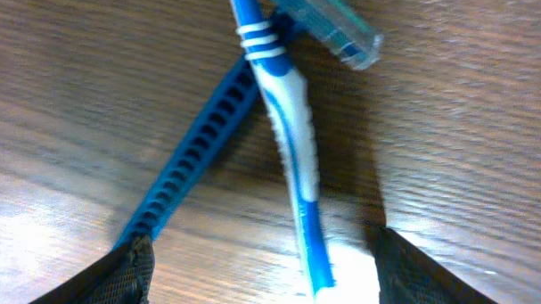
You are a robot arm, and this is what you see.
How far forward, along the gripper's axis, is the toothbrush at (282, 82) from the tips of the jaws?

0.7 cm

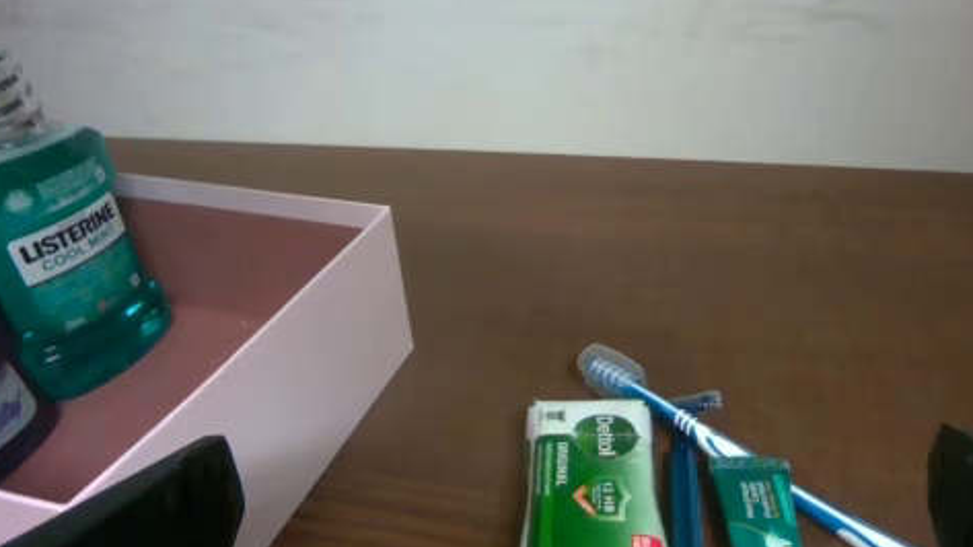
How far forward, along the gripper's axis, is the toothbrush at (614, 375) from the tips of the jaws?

20.1 cm

